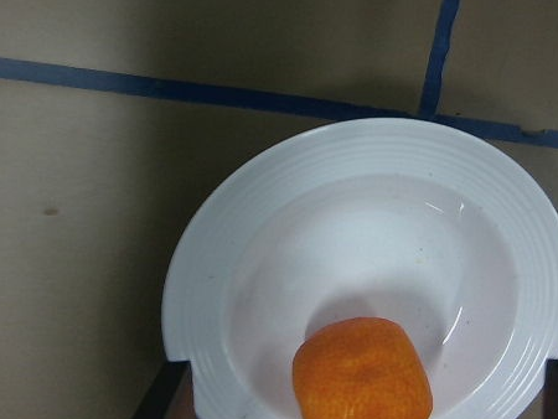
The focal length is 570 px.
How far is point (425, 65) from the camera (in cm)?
33.9
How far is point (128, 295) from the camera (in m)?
0.353
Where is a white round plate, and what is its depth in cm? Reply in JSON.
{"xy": [398, 220], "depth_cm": 33.9}
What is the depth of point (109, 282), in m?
0.350
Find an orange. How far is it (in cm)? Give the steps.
Position in the image: (360, 378)
Endpoints: (300, 409), (423, 368)
Size in pixels = √((423 - 300)² + (409 - 368)²) = 130 px
Real size ≈ 7.0 cm
Distance from the camera = focal length × real size / size in pixels = 570 × 7.0 / 130 = 30.7 cm
